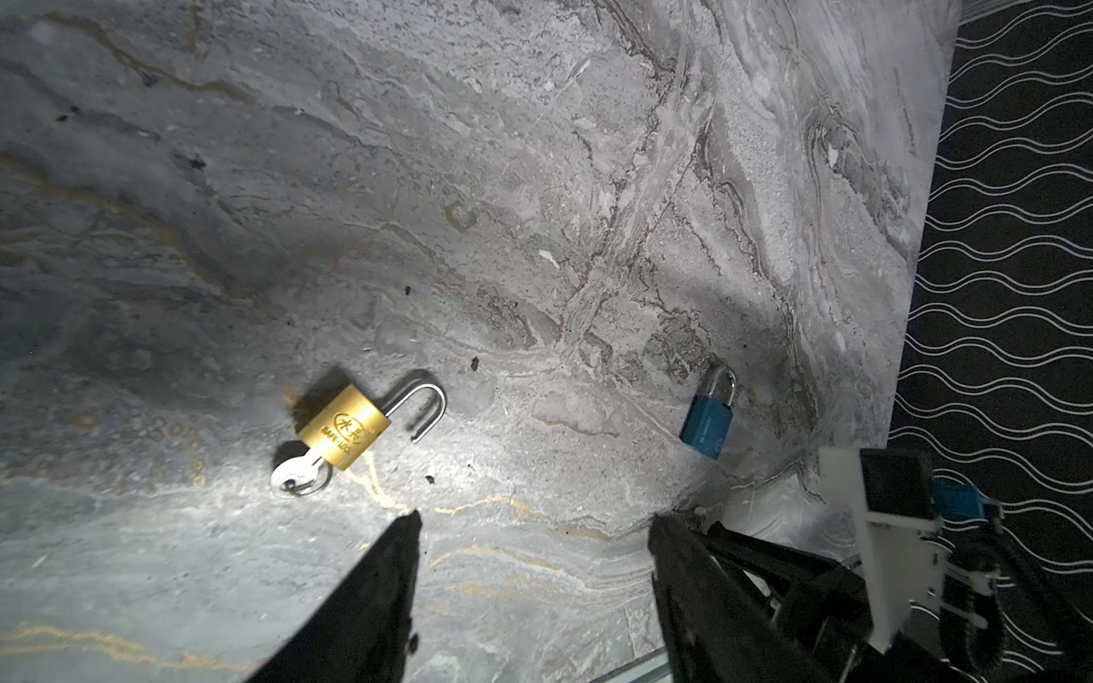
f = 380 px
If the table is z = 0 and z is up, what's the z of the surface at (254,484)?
about 0.0 cm
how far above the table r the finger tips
about 9.2 cm
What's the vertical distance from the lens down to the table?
about 16.6 cm
